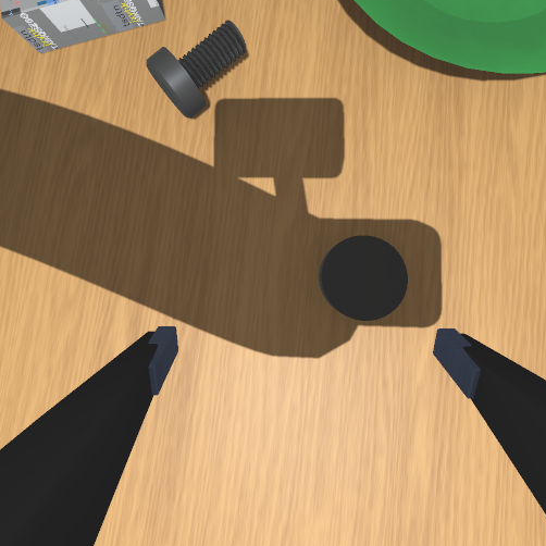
(1) Figure out the distance from the fingertips to the bolt located at (197,67). I need it in m.
Solution: approx 0.164 metres
(2) How far vertically does pixel (455,499) sit from the gripper's forward line, in the gripper's own frame in m?
Solution: About 0.127 metres down.
(3) Right or left: which way to slide the gripper toward the cap located at (363,277)?
Solution: Right, I think.
(4) Should the hand be moved left or right to match up with pixel (455,499)?
Solution: Pretty sure it's right.
(5) Distance from the jaw tips to the cap located at (363,277) along the approach axis in m?
Solution: 0.075 metres.
(6) How far does the hand need to go straight ahead to be even with pixel (455,499) in m?
Solution: Around 0.037 metres forward.
